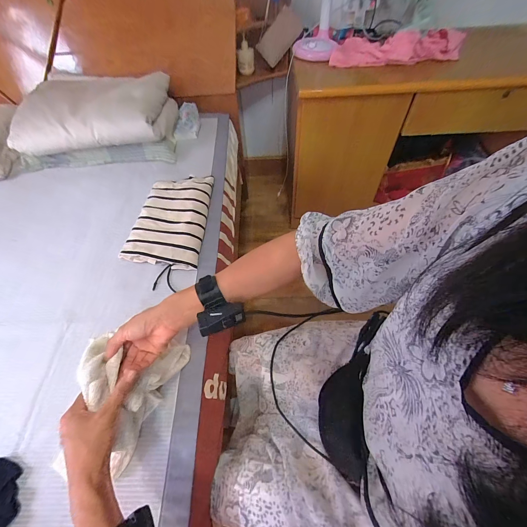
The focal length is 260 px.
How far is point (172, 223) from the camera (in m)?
0.757
